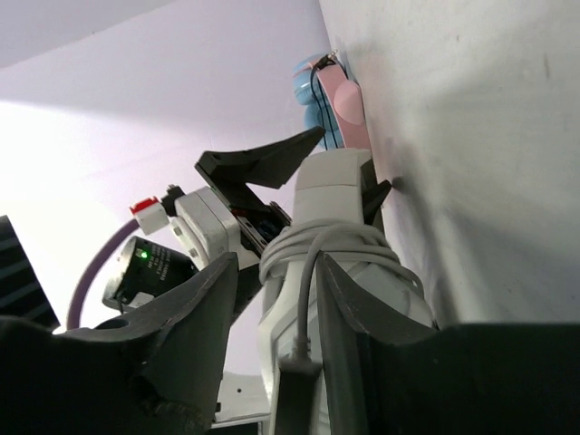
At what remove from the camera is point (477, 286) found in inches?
5.17

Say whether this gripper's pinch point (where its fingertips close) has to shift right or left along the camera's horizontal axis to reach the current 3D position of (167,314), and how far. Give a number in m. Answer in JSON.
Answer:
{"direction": "left", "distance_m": 0.022}

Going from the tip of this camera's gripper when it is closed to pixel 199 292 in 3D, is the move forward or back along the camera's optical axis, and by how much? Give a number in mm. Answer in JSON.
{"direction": "back", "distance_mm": 51}

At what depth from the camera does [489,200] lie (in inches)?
3.86

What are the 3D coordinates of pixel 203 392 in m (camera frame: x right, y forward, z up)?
(-0.023, 0.092, -0.044)

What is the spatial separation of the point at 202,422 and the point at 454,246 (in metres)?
0.117

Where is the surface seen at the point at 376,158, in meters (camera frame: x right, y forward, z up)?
(0.093, 0.382, 0.070)

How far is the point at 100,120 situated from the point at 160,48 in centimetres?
22.9

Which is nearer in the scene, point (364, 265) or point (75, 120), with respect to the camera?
point (364, 265)

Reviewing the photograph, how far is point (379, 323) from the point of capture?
0.077 m

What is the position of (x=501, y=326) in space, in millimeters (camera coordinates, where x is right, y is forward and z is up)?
(20, 34, -10)

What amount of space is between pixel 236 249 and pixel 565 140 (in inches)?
8.19

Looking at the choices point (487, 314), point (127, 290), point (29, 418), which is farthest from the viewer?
point (127, 290)

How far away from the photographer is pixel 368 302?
93 mm

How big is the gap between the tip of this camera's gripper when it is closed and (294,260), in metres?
0.038

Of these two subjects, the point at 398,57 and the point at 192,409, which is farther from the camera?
the point at 398,57

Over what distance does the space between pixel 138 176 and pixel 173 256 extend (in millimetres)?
651

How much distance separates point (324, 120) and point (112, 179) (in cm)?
60.9

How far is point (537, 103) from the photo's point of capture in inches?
2.49

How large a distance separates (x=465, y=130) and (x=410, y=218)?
153 mm

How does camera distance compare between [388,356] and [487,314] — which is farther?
[487,314]

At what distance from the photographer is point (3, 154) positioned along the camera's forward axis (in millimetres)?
901

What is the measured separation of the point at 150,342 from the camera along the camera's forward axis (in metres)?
0.061

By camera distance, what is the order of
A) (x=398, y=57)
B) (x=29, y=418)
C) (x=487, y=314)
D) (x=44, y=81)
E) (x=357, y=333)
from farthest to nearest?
(x=44, y=81)
(x=398, y=57)
(x=487, y=314)
(x=357, y=333)
(x=29, y=418)

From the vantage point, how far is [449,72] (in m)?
0.102

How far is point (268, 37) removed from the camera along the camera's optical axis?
75.6 cm

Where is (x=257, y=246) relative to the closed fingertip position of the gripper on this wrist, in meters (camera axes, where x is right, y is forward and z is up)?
(-0.018, 0.113, -0.001)
